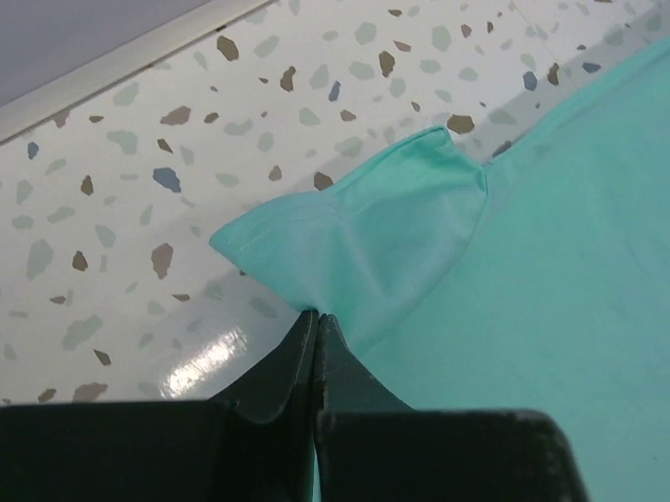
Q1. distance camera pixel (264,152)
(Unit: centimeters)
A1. It's about 27.7 centimeters away.

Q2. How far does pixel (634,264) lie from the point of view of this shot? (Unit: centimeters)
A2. Depth: 30.3 centimeters.

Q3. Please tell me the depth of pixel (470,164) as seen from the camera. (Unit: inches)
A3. Close to 10.9 inches.

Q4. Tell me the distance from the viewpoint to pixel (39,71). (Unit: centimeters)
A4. It's roughly 25.7 centimeters from the lens.

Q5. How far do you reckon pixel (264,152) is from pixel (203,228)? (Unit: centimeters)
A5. I'd say 6.6 centimeters.

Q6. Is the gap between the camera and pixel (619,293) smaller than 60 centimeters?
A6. Yes.

